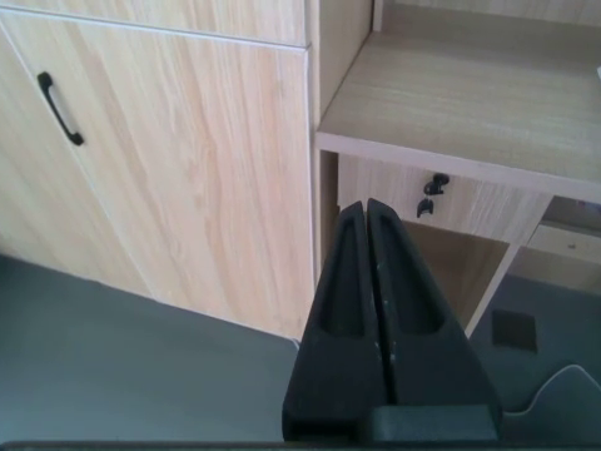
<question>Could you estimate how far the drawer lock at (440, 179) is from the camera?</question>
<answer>Approximately 0.519 m.</answer>
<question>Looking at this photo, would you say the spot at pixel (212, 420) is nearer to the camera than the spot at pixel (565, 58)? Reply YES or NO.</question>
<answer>NO.</answer>
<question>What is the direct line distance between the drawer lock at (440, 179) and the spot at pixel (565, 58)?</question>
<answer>~0.336 m</answer>
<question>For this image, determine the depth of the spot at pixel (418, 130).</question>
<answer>I'd say 0.516 m.</answer>
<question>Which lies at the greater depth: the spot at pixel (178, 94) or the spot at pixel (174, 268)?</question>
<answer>The spot at pixel (174, 268) sits farther back.</answer>
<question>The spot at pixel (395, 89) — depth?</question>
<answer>It's 0.578 m away.</answer>
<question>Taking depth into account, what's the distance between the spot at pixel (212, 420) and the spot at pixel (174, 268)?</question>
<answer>About 0.335 m.</answer>
